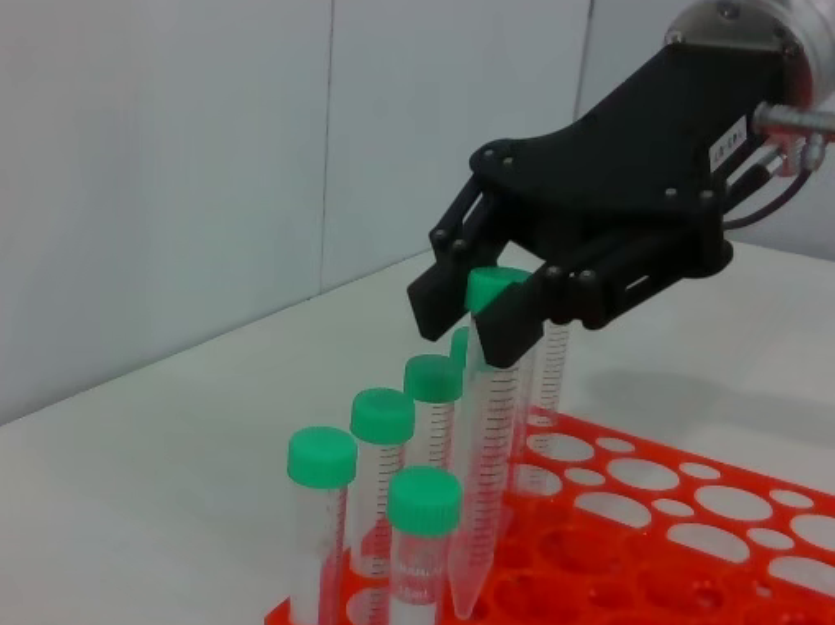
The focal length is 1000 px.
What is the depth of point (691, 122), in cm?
34.2
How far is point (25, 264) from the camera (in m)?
0.539
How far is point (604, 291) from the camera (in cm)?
31.9
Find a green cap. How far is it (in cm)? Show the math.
Position in the image: (425, 492)
Opposite edges: (388, 498), (460, 504)
Size in the image = √((460 − 388)² + (504 − 498)²) = 72 px
Physical size ≈ 2.0 cm
Depth = focal length × physical size ÷ size in the image = 1000 × 2.0 ÷ 72 = 27.8 cm
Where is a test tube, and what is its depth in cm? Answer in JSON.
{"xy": [322, 453], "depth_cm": 29.6}
